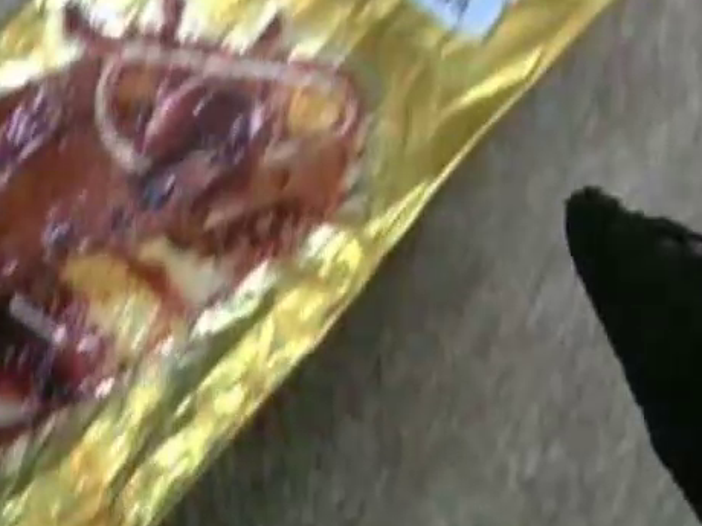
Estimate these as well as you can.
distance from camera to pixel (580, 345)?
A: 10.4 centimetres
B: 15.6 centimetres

B: 15.6 centimetres

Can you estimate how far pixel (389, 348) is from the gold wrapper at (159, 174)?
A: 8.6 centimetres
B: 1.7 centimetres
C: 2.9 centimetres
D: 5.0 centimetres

D: 5.0 centimetres

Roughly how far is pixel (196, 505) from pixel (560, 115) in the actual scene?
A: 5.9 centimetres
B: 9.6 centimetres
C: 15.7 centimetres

B: 9.6 centimetres

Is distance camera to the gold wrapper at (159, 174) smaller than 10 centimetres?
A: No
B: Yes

A: No

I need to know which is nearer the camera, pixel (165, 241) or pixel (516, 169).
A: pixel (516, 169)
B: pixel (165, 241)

B: pixel (165, 241)

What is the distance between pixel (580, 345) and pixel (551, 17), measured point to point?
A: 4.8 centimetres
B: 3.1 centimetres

A: 4.8 centimetres

